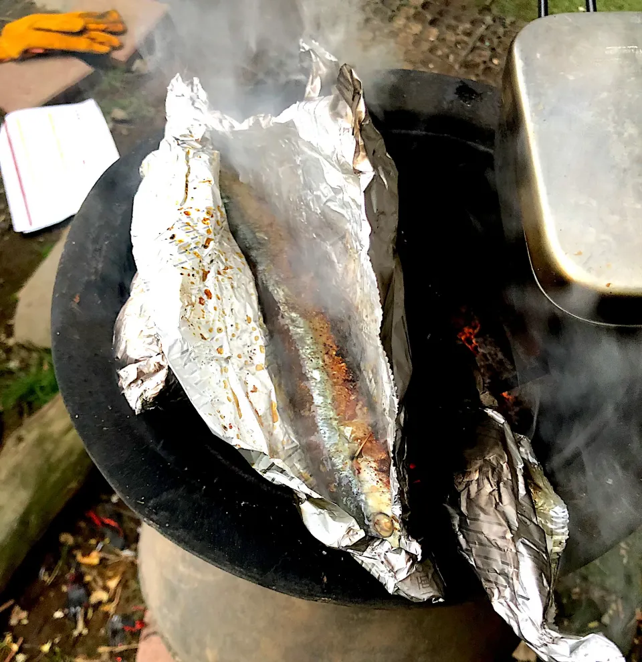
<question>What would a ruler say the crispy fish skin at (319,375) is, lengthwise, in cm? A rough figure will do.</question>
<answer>Approximately 28 cm.</answer>
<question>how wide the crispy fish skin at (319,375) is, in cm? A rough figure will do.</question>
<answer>Around 5 cm, I'd say.</answer>
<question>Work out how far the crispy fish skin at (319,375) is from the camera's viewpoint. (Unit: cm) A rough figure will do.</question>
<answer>Looks like 62 cm.</answer>
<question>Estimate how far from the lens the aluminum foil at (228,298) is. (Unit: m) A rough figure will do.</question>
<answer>About 0.61 m.</answer>
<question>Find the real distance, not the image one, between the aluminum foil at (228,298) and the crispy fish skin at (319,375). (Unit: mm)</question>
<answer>Around 83 mm.</answer>
